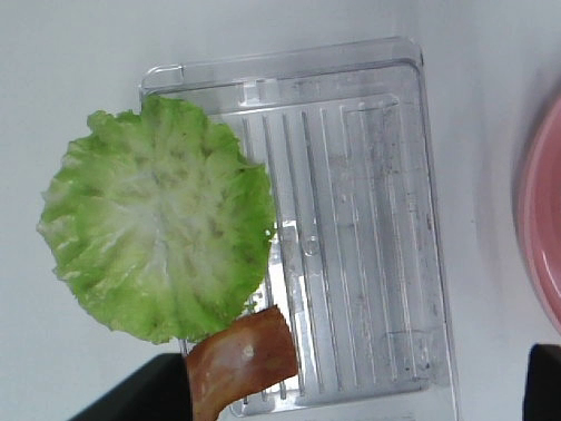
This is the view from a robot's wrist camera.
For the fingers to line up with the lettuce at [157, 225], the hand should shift 8.9 centimetres to the left.
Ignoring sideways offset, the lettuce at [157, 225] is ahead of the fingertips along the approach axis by 14.1 centimetres.
